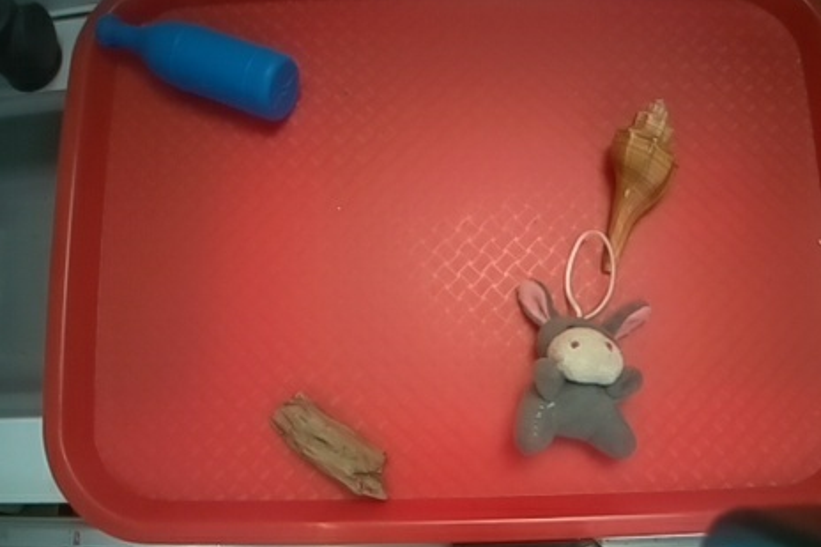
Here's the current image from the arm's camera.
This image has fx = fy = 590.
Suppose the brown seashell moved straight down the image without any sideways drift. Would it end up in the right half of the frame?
Yes.
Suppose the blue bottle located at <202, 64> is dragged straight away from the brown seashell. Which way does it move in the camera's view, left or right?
Left.
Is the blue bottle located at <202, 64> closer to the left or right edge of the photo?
Left.
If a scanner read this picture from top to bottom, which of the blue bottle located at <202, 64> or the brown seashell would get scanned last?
The brown seashell.
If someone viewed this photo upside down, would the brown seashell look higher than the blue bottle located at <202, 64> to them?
Yes.
